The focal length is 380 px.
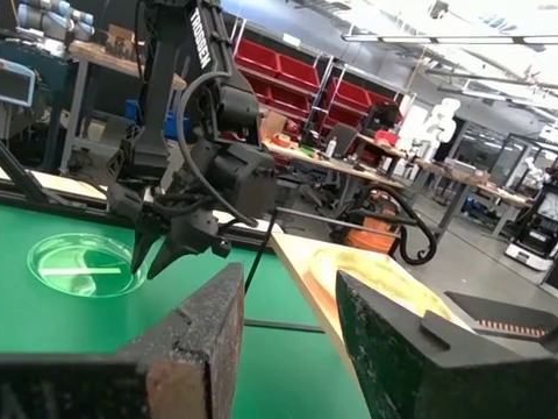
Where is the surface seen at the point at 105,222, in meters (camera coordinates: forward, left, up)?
(0.622, 0.299, -0.023)

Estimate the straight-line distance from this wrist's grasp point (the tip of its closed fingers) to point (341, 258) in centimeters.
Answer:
37.5

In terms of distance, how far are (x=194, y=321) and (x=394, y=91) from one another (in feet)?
16.819

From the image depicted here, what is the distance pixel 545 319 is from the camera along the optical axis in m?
3.512

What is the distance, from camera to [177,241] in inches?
17.25

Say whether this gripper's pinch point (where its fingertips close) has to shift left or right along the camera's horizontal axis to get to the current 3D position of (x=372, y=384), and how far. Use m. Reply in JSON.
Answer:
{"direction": "right", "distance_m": 0.018}

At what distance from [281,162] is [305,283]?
299.5 cm

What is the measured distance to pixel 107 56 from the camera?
223.6 centimetres

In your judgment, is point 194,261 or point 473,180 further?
point 473,180

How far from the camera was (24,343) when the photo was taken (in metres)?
0.348

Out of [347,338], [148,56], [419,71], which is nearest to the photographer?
[347,338]

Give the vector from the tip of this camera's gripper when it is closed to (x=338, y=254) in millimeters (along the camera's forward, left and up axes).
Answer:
(375, -73, -38)

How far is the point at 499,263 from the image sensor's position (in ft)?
15.629

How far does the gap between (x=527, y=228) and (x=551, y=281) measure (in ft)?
4.041

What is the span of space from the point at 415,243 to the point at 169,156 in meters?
3.406

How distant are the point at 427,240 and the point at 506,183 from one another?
227.9 centimetres

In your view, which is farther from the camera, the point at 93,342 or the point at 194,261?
the point at 194,261

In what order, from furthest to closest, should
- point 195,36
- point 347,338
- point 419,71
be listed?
point 419,71
point 195,36
point 347,338

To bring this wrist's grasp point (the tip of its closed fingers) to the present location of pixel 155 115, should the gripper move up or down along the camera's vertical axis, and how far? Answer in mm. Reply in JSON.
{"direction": "up", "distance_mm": 169}

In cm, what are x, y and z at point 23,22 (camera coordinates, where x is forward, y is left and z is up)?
(203.5, 147.2, 107.9)

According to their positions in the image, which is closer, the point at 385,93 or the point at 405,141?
the point at 405,141

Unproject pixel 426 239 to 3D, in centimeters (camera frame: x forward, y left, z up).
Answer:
(369.3, -138.8, -28.2)

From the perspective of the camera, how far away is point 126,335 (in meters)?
0.413

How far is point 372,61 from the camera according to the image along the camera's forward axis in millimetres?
5143

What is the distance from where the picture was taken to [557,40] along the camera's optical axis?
3855 millimetres

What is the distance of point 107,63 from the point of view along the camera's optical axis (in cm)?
215.3

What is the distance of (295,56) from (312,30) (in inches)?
48.03
